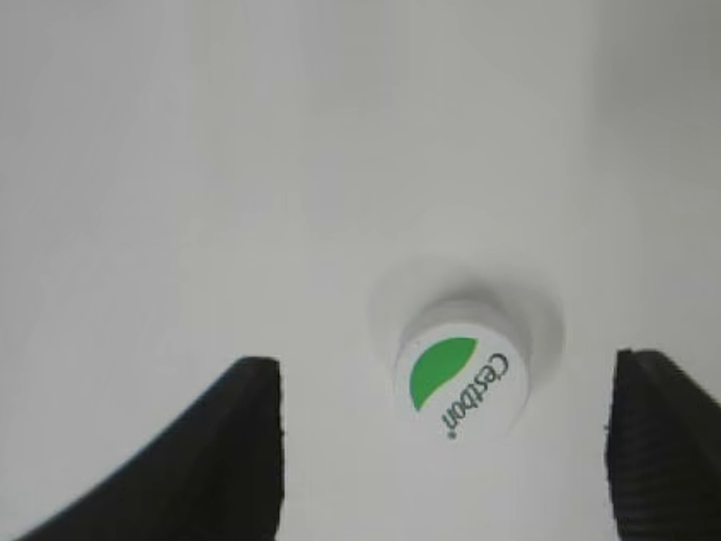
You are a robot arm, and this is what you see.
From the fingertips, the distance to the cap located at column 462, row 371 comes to 3 inches.
